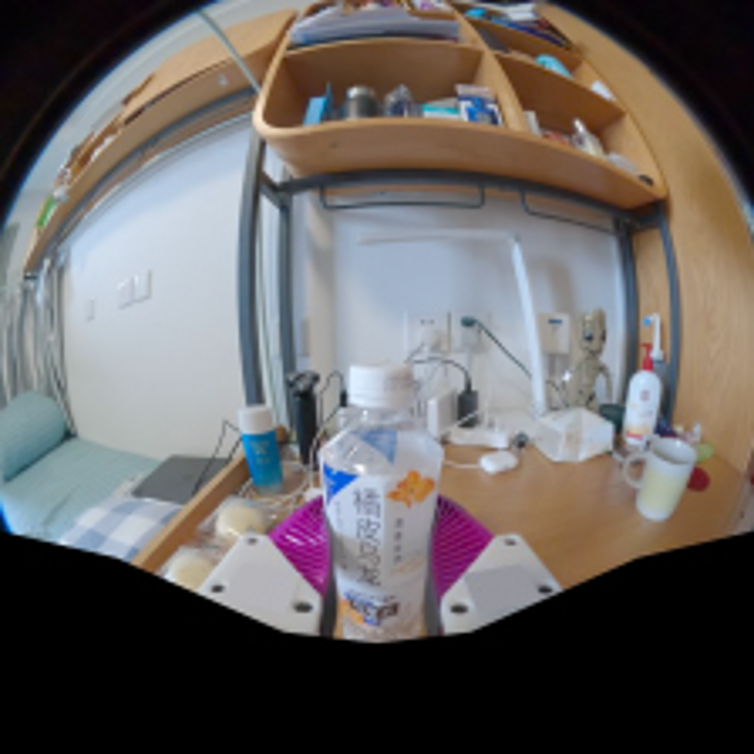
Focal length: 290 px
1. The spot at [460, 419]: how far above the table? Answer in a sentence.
Relative to the table, the height of the spot at [460, 419] is 4 cm.
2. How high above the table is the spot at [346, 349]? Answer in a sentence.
Relative to the table, the height of the spot at [346, 349] is 17 cm.
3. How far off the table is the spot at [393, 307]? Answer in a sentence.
Relative to the table, the height of the spot at [393, 307] is 25 cm.
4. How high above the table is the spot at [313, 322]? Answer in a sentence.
The spot at [313, 322] is 23 cm above the table.
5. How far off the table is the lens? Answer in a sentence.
The lens's height over the table is 23 cm.
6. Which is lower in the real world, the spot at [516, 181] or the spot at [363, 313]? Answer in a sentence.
Of the spot at [516, 181] and the spot at [363, 313], the spot at [363, 313] is lower.
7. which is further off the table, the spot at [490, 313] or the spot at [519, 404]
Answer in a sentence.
The one that's higher is the spot at [490, 313].
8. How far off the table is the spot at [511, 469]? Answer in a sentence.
The spot at [511, 469] is 0 cm above the table.
